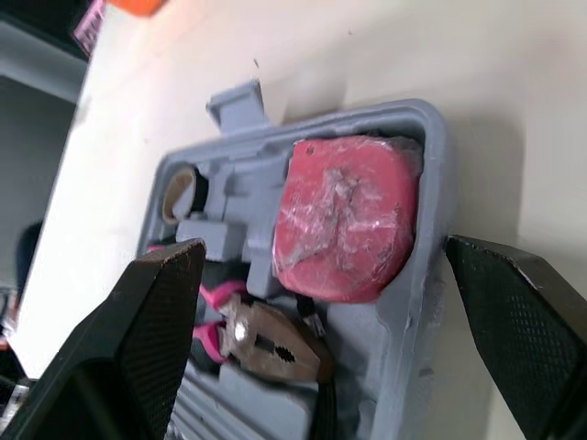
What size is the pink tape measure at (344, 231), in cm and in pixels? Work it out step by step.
Physical size: about 5.4 cm
Opposite edges: (337, 302), (354, 136)
Size in the image = sqrt((354 - 337)^2 + (302 - 136)^2) = 167 px
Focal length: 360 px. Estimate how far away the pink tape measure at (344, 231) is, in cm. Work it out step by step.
Distance = focal length * physical size / size in the image = 360 * 5.4 / 167 = 11.6 cm
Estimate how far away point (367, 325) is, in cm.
11.4
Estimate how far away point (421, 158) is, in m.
0.11
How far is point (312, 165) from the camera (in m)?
0.13
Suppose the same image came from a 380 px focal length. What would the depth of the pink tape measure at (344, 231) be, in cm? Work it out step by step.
Distance = focal length * physical size / size in the image = 380 * 5.4 / 167 = 12.3 cm
